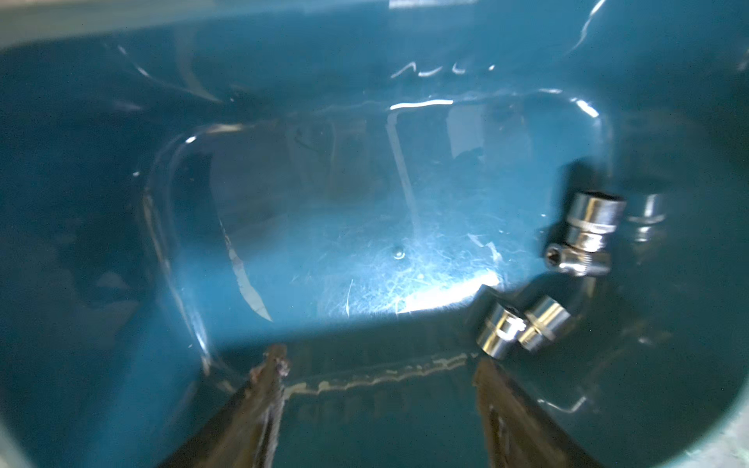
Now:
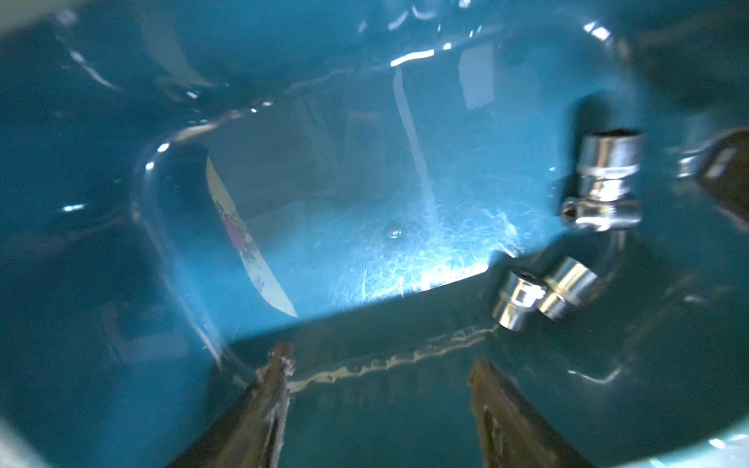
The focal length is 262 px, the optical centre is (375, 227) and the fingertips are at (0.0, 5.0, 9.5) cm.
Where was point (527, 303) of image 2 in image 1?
[510, 333]
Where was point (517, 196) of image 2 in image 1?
[509, 236]
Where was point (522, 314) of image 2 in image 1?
[503, 343]
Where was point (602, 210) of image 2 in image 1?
[581, 258]
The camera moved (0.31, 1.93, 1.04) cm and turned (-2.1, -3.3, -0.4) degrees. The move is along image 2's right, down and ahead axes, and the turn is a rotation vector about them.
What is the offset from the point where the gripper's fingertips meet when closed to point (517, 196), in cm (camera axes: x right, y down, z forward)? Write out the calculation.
Same point in image 1: (509, 236)
Lens distortion: small, but non-square pixels can throw off triangulation
Depth by eye ≈ 12.5 cm
Right of the camera = (x − centre x) × depth ÷ focal length = (517 − 375) × 12.5 ÷ 262 = 6.8 cm
Down from the camera = (y − centre y) × depth ÷ focal length = (196 − 227) × 12.5 ÷ 262 = -1.5 cm
From the fingertips = (right, down, depth) − fingertips = (6.8, -1.5, 12.5) − (0.0, 5.0, 9.5) = (6.8, -6.5, 3.0) cm
Between the fingers? no
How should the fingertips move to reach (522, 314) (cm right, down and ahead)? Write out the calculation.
Same point in image 1: (503, 343)
Lens distortion: small, but non-square pixels can throw off triangulation
Depth by eye ≈ 13.7 cm
Right of the camera ≈ 7.7 cm
Down from the camera ≈ 4.3 cm
From the fingertips = (right, down, depth) − fingertips = (7.7, 4.3, 13.7) − (0.0, 5.0, 9.5) = (7.7, -0.7, 4.2) cm
Between the fingers? no
